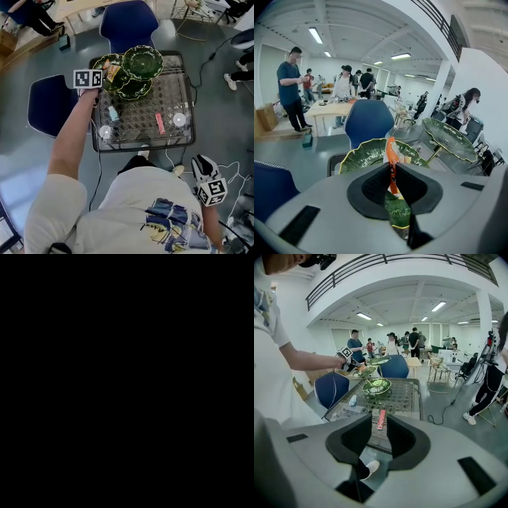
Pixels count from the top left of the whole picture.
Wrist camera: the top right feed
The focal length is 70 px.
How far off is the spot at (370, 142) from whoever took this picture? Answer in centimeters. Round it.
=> ~20 cm
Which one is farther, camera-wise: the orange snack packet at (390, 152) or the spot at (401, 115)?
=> The spot at (401, 115)
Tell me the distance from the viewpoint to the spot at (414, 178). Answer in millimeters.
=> ~66 mm
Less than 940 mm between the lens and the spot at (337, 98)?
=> No
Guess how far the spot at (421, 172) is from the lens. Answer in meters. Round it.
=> ~0.07 m
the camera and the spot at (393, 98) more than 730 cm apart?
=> No
